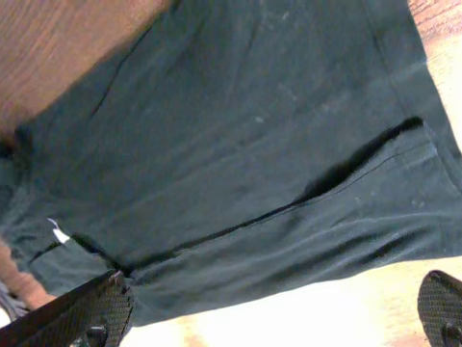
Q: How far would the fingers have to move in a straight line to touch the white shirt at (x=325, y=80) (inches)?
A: White shirt not visible
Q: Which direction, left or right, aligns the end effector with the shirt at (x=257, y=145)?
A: Left
